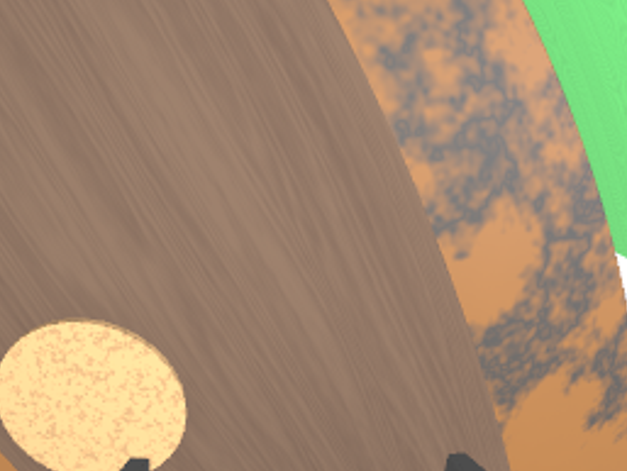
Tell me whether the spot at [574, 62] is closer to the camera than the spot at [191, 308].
no
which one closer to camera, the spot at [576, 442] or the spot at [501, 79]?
the spot at [501, 79]
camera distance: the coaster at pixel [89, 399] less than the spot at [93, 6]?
no
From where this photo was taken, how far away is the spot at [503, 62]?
20.9 centimeters
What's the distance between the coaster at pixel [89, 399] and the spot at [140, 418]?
2.5 centimeters
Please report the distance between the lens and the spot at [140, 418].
22.1 centimeters
